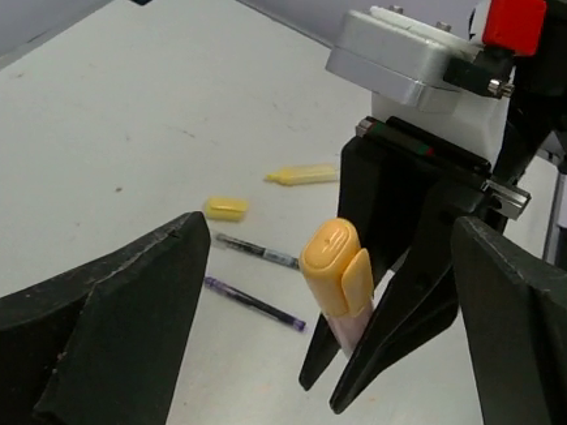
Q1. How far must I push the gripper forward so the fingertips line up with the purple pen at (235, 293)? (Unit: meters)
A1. 0.147 meters

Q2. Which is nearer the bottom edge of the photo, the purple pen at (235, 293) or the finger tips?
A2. the purple pen at (235, 293)

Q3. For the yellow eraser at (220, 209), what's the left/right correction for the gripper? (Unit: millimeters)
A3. 133 millimeters left

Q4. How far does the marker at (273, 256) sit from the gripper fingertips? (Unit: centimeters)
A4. 41.7 centimeters

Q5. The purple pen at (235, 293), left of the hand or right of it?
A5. left

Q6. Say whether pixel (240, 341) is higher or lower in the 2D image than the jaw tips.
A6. lower

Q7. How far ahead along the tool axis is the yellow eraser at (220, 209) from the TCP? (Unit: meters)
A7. 0.239 meters

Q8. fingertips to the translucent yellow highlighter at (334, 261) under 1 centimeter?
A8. no

